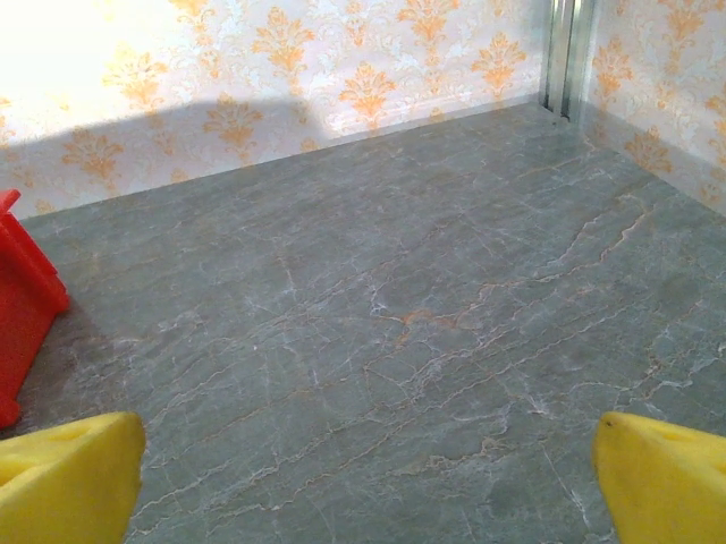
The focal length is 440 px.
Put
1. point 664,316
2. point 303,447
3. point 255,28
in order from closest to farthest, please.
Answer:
1. point 303,447
2. point 664,316
3. point 255,28

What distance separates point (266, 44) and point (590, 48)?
1.051ft

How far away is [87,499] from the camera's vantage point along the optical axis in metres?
0.076

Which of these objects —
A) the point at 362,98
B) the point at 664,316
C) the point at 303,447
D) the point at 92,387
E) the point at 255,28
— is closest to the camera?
the point at 303,447

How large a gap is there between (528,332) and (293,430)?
0.125 m

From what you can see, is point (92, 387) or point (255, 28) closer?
point (92, 387)

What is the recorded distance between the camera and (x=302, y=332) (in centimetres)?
25.1

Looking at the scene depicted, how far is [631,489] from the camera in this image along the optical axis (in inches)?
3.20

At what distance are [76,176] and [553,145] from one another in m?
0.463

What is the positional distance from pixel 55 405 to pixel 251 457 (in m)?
0.125

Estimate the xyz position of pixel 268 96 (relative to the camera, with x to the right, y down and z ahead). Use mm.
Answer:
(-100, -172, 443)

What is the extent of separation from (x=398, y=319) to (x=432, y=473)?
0.089 meters

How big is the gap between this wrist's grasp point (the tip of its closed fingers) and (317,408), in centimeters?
12.3

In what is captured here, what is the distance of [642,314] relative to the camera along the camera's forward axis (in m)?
0.223

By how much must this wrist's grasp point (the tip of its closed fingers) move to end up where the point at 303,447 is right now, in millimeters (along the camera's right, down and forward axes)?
(-29, 44, 102)

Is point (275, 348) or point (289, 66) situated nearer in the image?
point (275, 348)

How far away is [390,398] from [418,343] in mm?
35

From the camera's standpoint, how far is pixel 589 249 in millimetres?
268

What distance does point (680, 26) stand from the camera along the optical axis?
1.123ft

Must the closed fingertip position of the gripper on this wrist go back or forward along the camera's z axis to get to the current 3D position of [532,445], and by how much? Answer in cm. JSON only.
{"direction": "forward", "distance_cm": 8.7}

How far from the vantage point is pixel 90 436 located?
78 millimetres

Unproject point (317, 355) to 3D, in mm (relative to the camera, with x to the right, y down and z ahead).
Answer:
(-27, 46, 236)

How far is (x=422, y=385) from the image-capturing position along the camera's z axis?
211 mm

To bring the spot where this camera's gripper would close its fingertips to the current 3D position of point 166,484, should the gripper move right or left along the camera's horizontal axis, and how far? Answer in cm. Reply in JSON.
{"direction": "left", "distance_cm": 8.8}

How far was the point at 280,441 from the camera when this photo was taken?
0.654 ft

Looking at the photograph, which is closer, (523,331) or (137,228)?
(523,331)

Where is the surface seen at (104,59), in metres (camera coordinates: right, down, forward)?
(-0.239, -0.190, 0.399)
